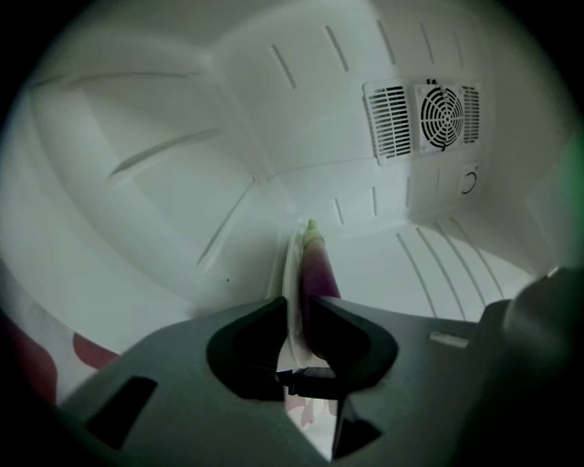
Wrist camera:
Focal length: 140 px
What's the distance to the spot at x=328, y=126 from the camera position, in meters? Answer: Looks like 0.133 meters.
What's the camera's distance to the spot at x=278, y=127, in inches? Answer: That's 5.3 inches.
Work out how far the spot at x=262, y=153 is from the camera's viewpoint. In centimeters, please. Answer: 15.6 centimeters from the camera.
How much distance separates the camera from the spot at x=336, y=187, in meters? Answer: Roughly 0.187 meters from the viewpoint.
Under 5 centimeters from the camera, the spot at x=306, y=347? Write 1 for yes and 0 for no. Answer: 0
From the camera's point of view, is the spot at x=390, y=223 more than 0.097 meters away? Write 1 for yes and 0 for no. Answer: 1
